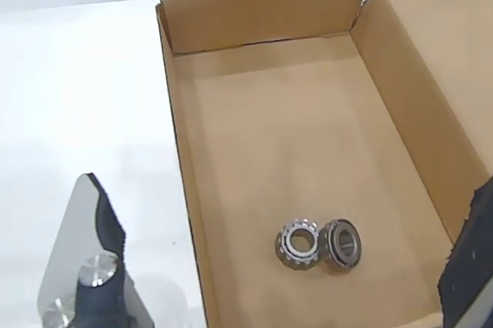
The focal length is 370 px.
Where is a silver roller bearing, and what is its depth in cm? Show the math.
Position in the image: (295, 243)
Opposite edges: (296, 220), (298, 269)
Size in pixels = sqrt((298 - 296)^2 + (269 - 220)^2) = 49 px
Physical size ≈ 3.7 cm
Depth = focal length * physical size / size in pixels = 370 * 3.7 / 49 = 27.9 cm
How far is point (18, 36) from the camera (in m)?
0.378
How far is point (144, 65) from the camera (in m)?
0.374
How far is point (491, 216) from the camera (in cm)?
9.5
